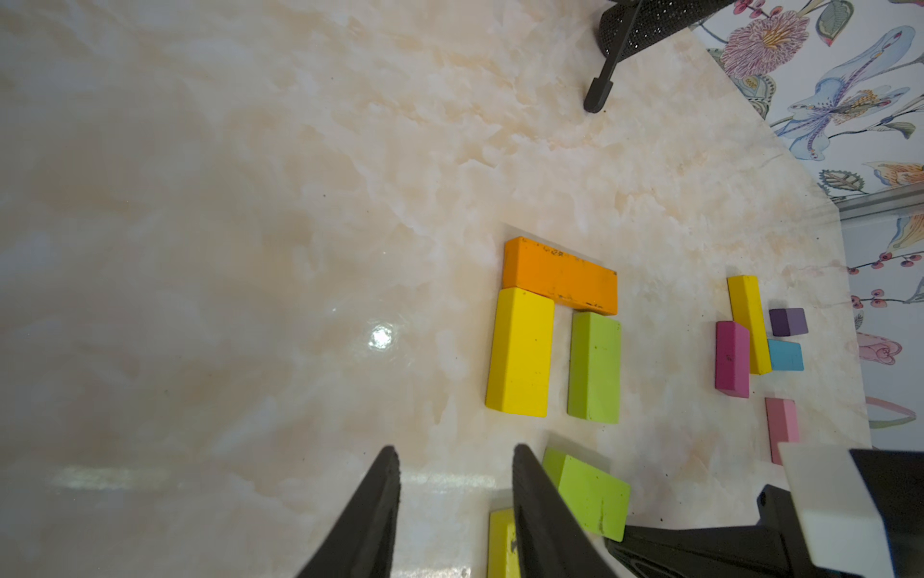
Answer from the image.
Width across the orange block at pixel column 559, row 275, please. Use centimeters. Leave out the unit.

3.1

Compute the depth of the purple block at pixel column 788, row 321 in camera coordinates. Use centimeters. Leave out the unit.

36.2

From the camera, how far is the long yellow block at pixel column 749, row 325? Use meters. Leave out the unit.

0.316

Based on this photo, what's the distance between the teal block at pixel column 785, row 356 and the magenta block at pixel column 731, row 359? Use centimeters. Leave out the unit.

12.1

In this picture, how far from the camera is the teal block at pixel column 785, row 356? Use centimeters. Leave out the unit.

34.5

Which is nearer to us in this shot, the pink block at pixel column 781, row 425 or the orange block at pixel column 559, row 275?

orange block

